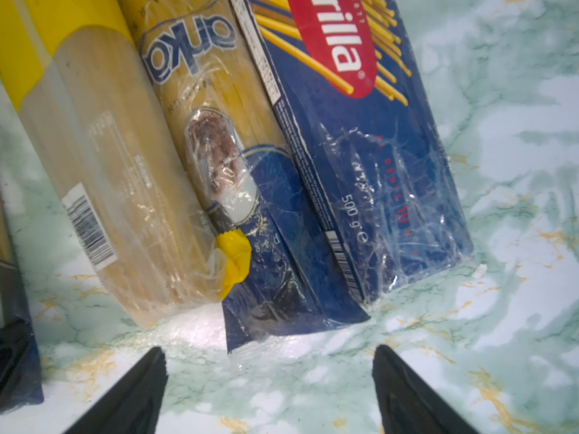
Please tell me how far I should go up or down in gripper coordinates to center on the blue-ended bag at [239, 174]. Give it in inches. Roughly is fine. Move the gripper 2 inches up.
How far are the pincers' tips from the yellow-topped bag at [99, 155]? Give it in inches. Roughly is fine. Around 4 inches, I'd say.
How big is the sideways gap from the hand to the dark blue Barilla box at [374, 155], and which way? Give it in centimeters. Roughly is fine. It's 5 centimeters right.
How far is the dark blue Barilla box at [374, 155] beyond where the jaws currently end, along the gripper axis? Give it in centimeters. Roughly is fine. Roughly 5 centimeters.
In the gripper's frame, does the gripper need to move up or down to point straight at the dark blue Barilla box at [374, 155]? It's up in the gripper's frame.
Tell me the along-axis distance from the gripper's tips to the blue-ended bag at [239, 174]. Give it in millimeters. Approximately 56 millimeters.
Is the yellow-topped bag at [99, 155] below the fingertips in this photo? No.
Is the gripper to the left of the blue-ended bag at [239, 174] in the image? No.
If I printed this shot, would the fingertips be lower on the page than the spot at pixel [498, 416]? No.
